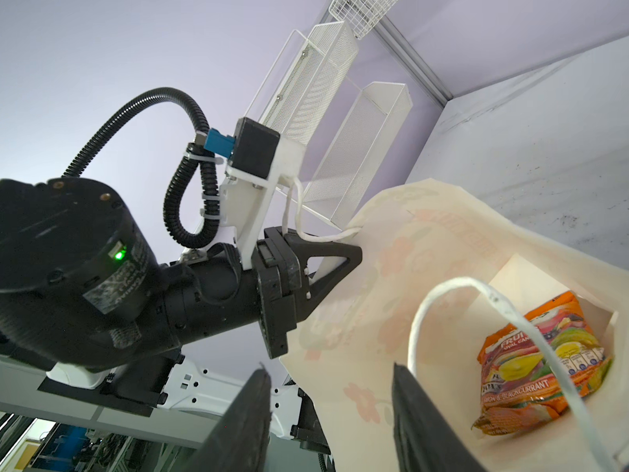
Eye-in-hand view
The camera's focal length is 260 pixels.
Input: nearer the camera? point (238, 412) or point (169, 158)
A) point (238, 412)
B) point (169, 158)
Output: A
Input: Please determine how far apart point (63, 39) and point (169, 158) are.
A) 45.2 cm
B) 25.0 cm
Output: B
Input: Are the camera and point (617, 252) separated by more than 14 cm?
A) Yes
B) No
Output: A
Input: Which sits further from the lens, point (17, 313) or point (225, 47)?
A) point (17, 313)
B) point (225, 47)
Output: B
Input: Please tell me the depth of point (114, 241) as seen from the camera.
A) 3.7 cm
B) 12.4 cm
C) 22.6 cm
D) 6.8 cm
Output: B
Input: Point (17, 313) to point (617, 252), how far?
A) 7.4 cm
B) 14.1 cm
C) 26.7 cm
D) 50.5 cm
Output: D
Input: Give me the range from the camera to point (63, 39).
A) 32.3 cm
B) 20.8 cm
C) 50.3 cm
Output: C
